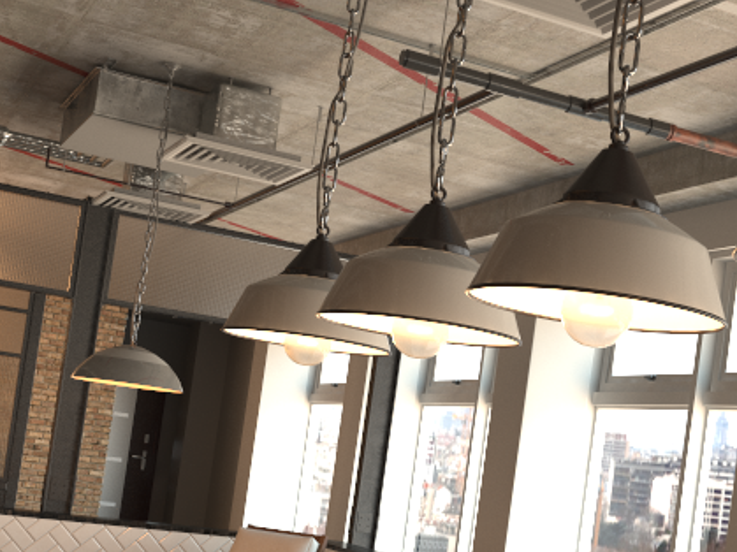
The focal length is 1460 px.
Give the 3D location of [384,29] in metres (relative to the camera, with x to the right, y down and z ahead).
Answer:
(0.09, -1.00, 6.26)

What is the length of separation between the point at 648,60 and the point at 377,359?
452 centimetres

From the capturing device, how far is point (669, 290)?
184 centimetres

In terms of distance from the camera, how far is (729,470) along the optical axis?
7079mm

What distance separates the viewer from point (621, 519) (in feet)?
26.3

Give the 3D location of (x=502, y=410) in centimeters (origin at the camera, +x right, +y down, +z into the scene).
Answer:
(79, 79, 860)

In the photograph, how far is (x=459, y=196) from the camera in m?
9.49

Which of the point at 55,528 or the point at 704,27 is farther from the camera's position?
the point at 55,528

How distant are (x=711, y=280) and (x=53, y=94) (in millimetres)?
7028

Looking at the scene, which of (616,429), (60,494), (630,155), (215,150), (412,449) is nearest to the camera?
(630,155)

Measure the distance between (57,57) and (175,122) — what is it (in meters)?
0.61

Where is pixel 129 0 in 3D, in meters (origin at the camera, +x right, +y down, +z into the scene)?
(-0.95, -1.12, 6.54)

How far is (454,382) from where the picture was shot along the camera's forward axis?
10.6 m

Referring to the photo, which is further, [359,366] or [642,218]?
[359,366]

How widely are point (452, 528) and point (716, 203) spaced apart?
378cm

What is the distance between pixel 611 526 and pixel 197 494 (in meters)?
8.71

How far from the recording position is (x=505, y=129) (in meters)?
7.56

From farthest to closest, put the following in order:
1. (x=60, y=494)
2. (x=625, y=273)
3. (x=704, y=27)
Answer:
(x=60, y=494) > (x=704, y=27) > (x=625, y=273)

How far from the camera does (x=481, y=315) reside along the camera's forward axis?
2482 millimetres

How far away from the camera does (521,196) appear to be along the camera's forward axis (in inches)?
356

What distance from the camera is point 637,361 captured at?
8.22m

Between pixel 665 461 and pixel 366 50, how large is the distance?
272 centimetres

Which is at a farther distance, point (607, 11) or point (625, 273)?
point (607, 11)
